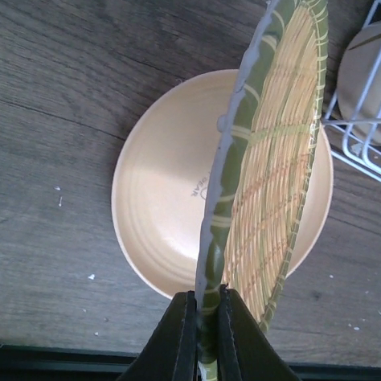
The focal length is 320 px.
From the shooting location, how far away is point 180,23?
9.47 inches

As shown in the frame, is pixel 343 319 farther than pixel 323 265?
Yes

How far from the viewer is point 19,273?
0.245 meters

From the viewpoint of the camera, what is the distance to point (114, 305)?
10.85 inches

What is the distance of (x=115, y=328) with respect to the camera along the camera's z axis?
0.921 ft

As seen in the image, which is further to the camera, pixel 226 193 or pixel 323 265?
pixel 323 265

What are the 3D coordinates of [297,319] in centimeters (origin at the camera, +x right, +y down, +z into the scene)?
(12.2, 14.7, 35.1)

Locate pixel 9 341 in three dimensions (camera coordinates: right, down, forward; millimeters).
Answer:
(-145, 120, 254)

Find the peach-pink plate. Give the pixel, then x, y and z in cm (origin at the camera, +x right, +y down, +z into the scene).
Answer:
[161, 199], at (-2.3, 0.8, 26.3)

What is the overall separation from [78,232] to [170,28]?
173mm

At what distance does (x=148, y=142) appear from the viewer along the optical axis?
9.53 inches

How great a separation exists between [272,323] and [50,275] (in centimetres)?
23.4

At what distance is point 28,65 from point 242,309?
8.61 inches

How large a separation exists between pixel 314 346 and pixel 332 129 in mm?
258

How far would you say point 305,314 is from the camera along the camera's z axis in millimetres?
353

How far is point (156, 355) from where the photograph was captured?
0.057 meters

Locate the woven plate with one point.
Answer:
[273,182]

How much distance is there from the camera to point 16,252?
0.790 ft

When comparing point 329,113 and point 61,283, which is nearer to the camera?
point 61,283
